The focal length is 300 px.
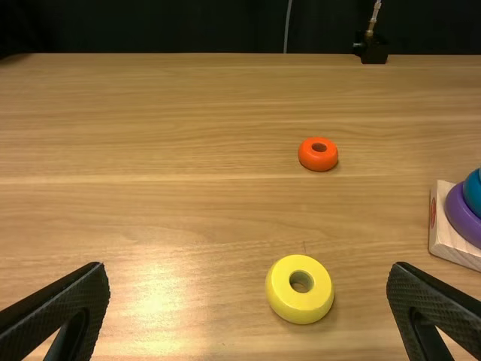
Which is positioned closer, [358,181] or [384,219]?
[384,219]

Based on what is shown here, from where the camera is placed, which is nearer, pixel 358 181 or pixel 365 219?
pixel 365 219

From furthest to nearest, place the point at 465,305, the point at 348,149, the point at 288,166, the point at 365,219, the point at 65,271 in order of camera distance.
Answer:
the point at 348,149, the point at 288,166, the point at 365,219, the point at 65,271, the point at 465,305

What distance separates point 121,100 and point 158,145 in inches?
5.27

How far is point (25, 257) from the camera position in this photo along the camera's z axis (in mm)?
238

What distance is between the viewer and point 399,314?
0.08 metres

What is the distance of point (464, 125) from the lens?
396mm

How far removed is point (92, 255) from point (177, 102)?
25.6 centimetres

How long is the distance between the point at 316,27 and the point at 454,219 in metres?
0.46

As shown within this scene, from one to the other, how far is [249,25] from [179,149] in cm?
34.5

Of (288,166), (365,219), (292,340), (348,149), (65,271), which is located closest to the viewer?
(292,340)

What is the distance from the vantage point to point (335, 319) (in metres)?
0.20

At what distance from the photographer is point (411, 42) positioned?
1.953 feet

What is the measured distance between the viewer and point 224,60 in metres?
0.54

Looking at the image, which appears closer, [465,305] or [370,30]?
[465,305]

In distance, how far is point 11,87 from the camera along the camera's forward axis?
0.45 meters

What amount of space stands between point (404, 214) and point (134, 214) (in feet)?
0.83

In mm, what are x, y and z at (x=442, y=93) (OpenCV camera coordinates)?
(316, -136, 462)

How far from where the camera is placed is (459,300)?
6.4 centimetres

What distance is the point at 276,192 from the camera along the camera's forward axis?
296 millimetres

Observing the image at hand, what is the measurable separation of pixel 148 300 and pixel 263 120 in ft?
0.87

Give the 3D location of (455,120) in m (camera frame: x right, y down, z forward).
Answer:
(0.295, -0.081, 0.403)

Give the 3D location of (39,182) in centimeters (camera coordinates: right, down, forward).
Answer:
(-21.1, 0.3, 30.2)
